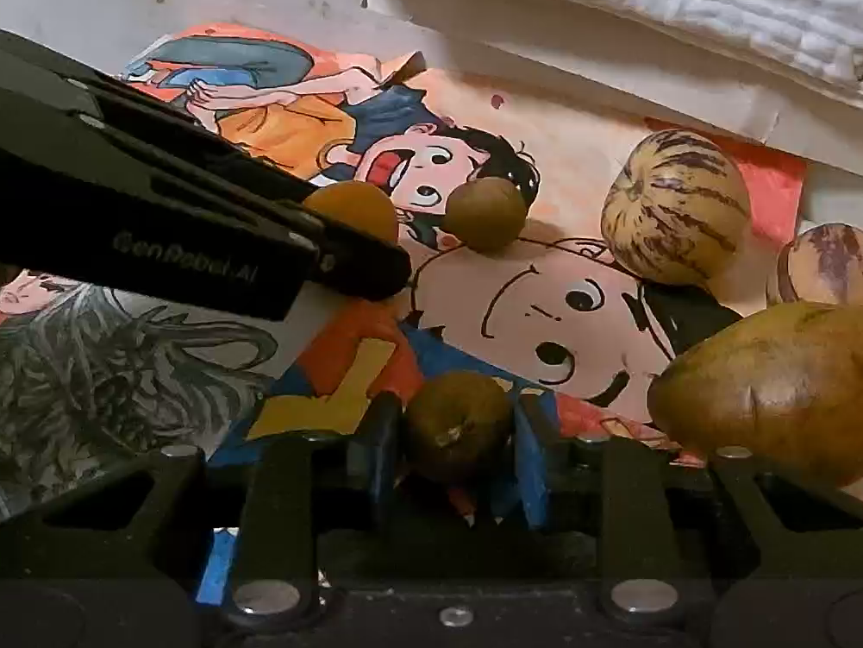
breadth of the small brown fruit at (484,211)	0.03 m
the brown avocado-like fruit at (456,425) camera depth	0.13 m
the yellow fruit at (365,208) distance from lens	0.20 m
